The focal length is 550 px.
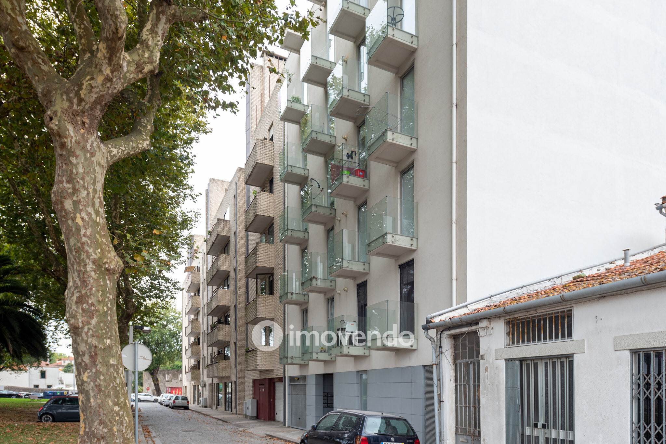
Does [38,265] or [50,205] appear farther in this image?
[38,265]

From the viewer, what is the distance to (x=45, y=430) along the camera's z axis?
19.5 metres

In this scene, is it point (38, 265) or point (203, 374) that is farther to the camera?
point (203, 374)

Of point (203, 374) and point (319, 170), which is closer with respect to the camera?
point (319, 170)

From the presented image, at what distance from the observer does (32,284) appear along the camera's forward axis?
1137 inches

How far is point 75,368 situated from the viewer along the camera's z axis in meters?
8.38

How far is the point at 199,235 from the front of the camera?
71.0m

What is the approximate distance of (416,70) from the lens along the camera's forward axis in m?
15.8

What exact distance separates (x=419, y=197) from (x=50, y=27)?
11205 millimetres

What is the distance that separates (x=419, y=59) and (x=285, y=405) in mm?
17730

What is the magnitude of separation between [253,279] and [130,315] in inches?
344

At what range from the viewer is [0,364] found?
131 feet

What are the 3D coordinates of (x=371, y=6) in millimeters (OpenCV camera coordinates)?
(1303, -7227, 18406)

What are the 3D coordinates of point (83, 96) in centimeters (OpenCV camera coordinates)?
(-433, -218, 953)

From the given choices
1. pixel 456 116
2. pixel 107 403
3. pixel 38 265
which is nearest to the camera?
pixel 107 403

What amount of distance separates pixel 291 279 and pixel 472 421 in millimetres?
13642

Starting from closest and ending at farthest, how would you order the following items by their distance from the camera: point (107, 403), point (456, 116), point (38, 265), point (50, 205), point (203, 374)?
point (107, 403) < point (456, 116) < point (50, 205) < point (38, 265) < point (203, 374)

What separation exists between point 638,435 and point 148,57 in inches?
416

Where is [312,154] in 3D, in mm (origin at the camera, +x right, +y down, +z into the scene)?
(-824, -2711, 21906)

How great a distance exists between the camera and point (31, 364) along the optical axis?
71.0 meters

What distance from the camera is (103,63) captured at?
32.2 feet

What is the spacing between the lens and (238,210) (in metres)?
38.3

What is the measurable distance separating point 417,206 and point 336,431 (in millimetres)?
6515
